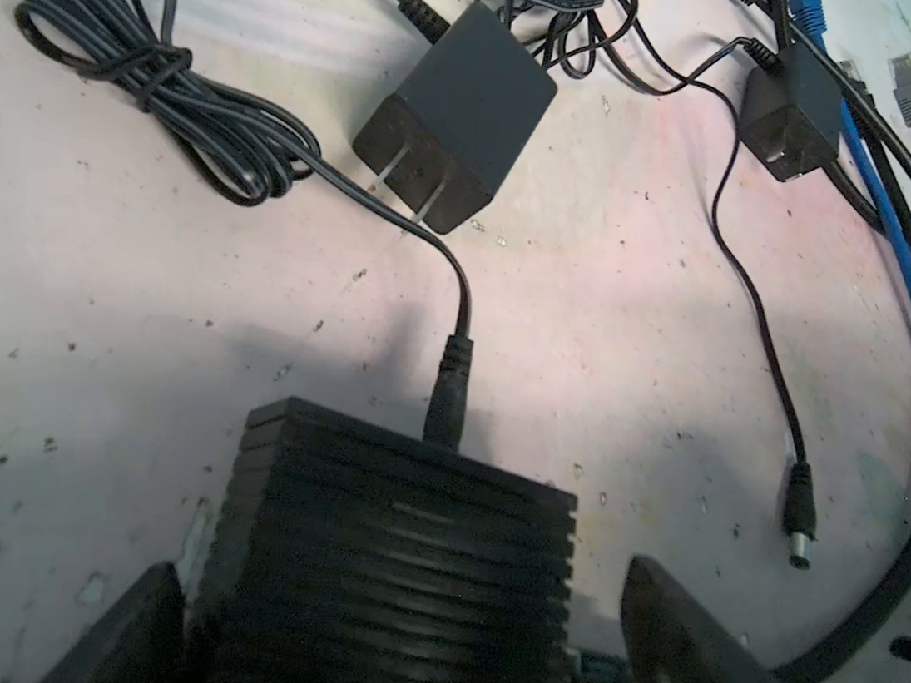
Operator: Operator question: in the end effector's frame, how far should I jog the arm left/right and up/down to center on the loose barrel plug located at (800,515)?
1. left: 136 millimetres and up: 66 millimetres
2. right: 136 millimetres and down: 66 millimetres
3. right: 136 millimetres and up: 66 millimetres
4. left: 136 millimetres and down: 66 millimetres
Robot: 2
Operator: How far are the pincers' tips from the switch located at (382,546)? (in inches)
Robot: 0.6 inches
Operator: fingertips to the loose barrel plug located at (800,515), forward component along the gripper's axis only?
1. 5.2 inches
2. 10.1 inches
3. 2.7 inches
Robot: 3
